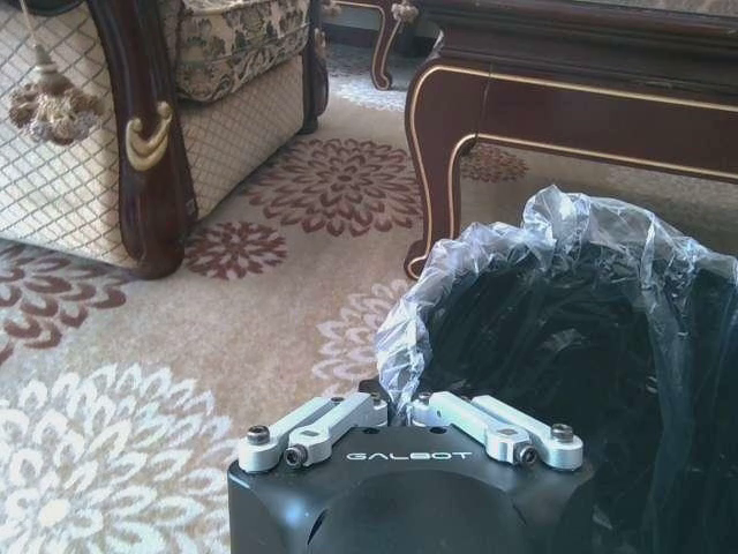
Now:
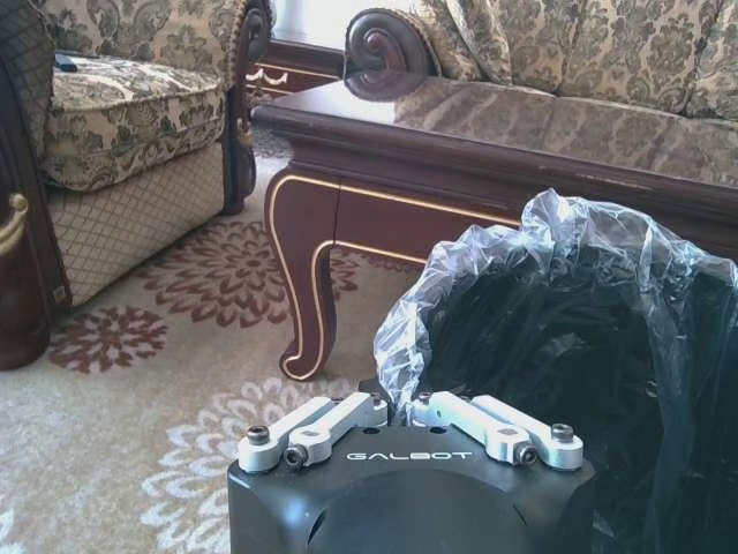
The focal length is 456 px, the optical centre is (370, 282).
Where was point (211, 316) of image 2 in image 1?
[322, 227]
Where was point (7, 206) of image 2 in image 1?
[155, 114]
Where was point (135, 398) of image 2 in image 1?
[278, 300]
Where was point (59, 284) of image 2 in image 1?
[190, 197]
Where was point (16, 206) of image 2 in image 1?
[163, 113]
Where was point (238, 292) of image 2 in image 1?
[339, 205]
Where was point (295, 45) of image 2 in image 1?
out of view
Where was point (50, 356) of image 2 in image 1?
[187, 266]
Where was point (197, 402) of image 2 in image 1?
[336, 301]
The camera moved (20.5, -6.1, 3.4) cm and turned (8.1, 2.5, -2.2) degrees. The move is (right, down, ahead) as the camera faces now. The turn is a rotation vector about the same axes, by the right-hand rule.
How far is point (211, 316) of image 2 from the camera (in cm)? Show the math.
Same point in image 1: (322, 227)
Lens distortion: small
Corrected for the turn = (322, 227) rotated by (-8.1, -2.5, 2.2) degrees = (303, 289)
Parallax in x = 303 - 211 = 92 px
Pixels from centre = 303 - 370 = -67 px
Depth = (focal length * move right - pixels from centre * move ahead) / parallax = (456 * 20.5 - (-67) * 3.4) / 92 = (9348 - (-227.8)) / 92 = 9575.8 / 92 = 104.1 cm
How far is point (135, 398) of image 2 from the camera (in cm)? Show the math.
Same point in image 1: (278, 300)
Lens distortion: small
Corrected for the turn = (278, 300) rotated by (-8.1, -2.5, 2.2) degrees = (254, 362)
Parallax in x = 254 - 135 = 119 px
Pixels from centre = 254 - 370 = -116 px
Depth = (focal length * move right - pixels from centre * move ahead) / parallax = (456 * 20.5 - (-116) * 3.4) / 119 = (9348 - (-394.4)) / 119 = 9742.4 / 119 = 81.9 cm
